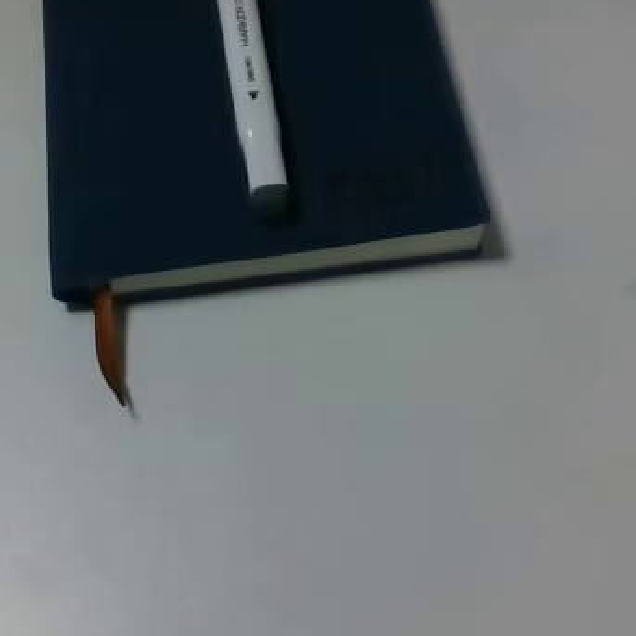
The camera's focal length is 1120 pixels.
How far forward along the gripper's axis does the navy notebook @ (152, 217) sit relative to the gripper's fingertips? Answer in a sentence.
The forward distance from the fingertips along the gripper's axis to the navy notebook @ (152, 217) is 27.4 centimeters.

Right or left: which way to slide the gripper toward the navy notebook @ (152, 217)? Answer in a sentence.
To center on the navy notebook @ (152, 217), the arm must translate left.

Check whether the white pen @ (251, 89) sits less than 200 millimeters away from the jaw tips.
Nope.

